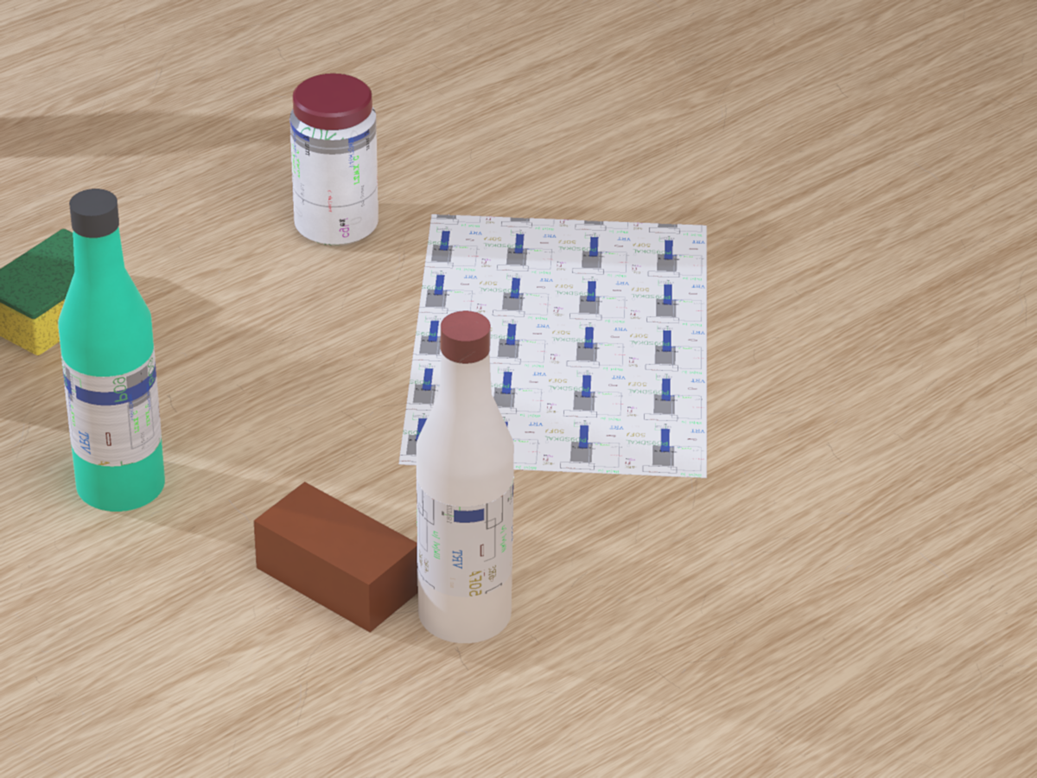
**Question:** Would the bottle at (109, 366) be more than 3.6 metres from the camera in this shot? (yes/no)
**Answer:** No.

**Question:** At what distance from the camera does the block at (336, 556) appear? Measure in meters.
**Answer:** 1.81 metres.

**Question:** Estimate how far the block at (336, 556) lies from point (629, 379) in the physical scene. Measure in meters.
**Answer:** 0.31 metres.

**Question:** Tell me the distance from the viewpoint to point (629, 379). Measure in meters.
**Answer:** 2.02 metres.

